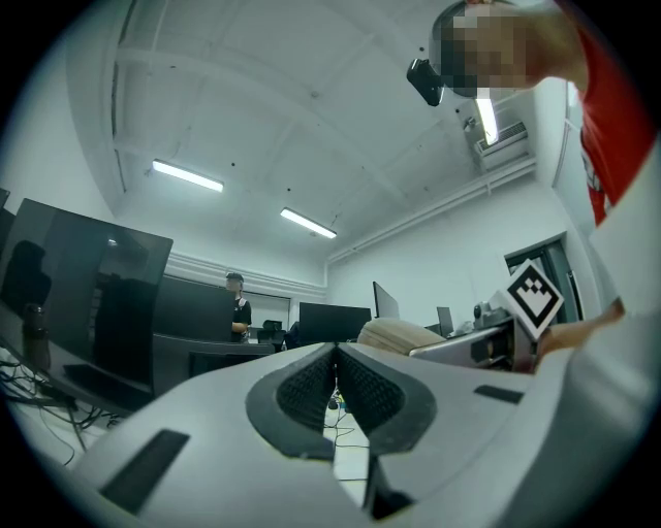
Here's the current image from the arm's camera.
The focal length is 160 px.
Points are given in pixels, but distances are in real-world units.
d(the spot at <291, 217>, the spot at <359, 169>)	1.39 m
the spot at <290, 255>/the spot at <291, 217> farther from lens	the spot at <290, 255>
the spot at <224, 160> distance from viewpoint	1.97 m
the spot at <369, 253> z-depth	3.38 m
